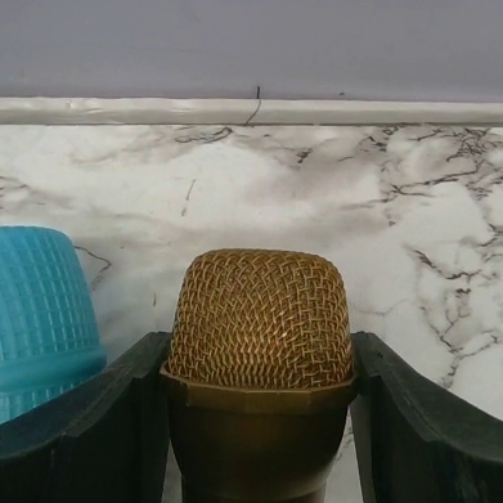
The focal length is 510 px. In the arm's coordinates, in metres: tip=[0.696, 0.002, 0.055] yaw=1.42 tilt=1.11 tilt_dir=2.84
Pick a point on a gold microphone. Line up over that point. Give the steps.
Gold microphone: pixel (257, 372)
Where the gripper would land: (264, 344)
Error right in the image ≈ -0.012 m
Error up in the image ≈ -0.009 m
Image right, in the arm's axes = (cos(yaw), sin(yaw)) = (cos(1.42), sin(1.42)) = (0.150, 0.989)
Image up, in the arm's axes = (-sin(yaw), cos(yaw)) = (-0.989, 0.150)
Move = error right × image right + error up × image up = -0.012 × (0.150, 0.989) + (-0.009) × (-0.989, 0.150) = (0.007, -0.013) m
Goal = tip + move = (0.696, 0.002) + (0.007, -0.013) = (0.703, -0.011) m
Length of the move = √(0.007² + (-0.013)²) = 0.015 m
Lined up to begin with (within 0.02 m)? 0.015 < 0.02, so yes
